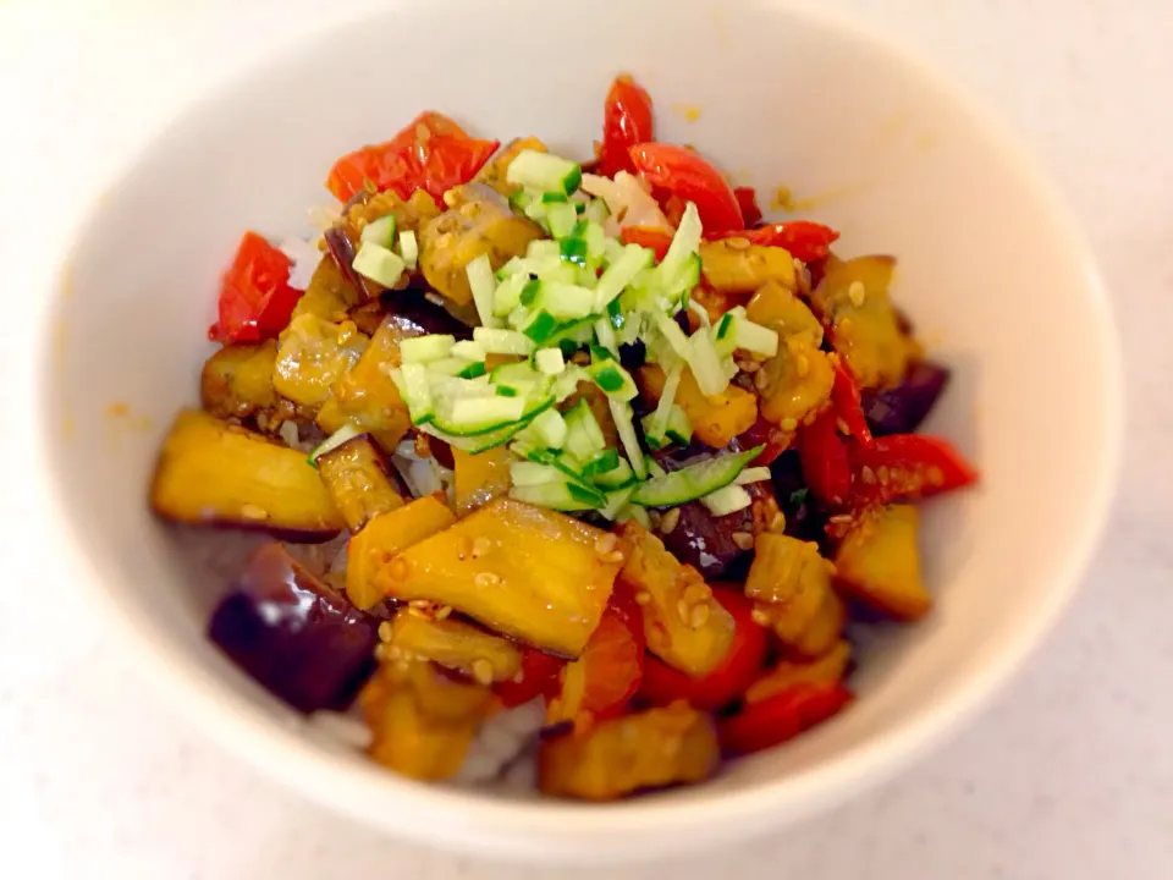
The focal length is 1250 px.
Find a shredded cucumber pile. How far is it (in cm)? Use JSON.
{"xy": [565, 326], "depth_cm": 16.9}
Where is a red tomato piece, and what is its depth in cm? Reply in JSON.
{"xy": [413, 160], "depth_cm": 19.8}
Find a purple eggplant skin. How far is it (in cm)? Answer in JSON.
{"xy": [295, 633], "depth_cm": 15.9}
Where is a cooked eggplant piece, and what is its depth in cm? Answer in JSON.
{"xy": [512, 575], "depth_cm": 15.9}
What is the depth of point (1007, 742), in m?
0.189
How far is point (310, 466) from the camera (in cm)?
17.5
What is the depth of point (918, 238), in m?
0.193
